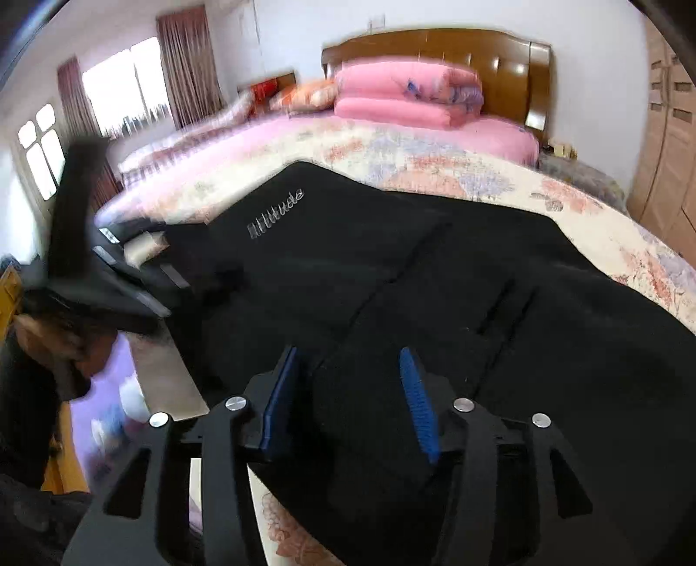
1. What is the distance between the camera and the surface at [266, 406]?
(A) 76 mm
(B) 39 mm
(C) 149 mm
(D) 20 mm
(A) 76 mm
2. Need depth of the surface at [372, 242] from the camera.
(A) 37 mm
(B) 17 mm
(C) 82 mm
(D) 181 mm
(D) 181 mm
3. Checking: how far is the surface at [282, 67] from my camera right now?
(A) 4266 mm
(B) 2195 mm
(B) 2195 mm
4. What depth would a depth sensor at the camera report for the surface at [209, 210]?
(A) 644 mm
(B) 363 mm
(B) 363 mm
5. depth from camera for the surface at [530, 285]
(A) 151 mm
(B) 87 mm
(A) 151 mm
